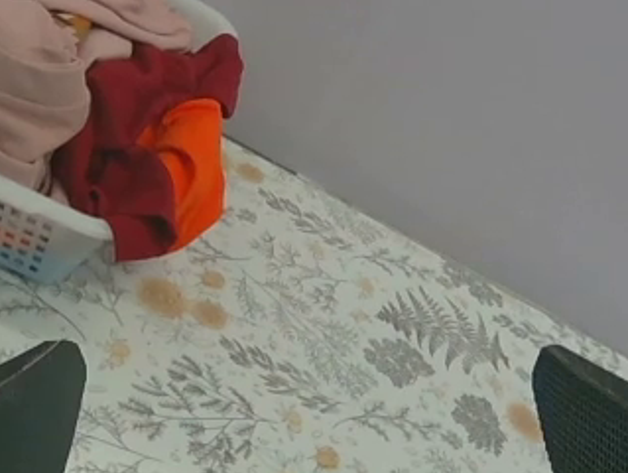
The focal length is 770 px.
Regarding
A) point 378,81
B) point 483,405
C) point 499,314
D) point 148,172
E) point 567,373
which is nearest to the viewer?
point 567,373

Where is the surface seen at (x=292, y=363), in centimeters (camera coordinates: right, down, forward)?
(-1.7, 10.1, 61.2)

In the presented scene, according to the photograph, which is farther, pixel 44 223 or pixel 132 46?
pixel 132 46

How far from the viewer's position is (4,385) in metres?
0.116

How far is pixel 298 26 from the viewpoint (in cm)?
73.7

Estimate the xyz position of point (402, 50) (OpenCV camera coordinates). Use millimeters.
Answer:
(84, -175, 739)

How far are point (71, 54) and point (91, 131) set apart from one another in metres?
0.053

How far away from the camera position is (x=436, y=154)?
79.8cm

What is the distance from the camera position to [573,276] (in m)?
0.867

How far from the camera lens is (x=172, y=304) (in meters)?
0.593

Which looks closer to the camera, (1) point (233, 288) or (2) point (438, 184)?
(1) point (233, 288)

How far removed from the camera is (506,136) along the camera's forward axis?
778 mm

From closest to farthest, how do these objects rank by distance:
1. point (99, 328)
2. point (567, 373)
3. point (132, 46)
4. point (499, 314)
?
1. point (567, 373)
2. point (99, 328)
3. point (132, 46)
4. point (499, 314)

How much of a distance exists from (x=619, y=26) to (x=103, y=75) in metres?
0.462

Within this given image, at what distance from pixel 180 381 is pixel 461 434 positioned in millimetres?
257

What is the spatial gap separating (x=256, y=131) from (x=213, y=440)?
0.380m

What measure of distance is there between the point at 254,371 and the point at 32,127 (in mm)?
247

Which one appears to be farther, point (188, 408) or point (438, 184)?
point (438, 184)

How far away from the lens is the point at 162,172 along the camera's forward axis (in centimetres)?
50.4

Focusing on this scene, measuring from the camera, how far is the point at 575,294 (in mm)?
880

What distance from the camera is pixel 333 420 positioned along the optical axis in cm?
59.3

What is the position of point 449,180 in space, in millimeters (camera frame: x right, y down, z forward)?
(142, -58, 814)

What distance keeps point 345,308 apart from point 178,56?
261mm
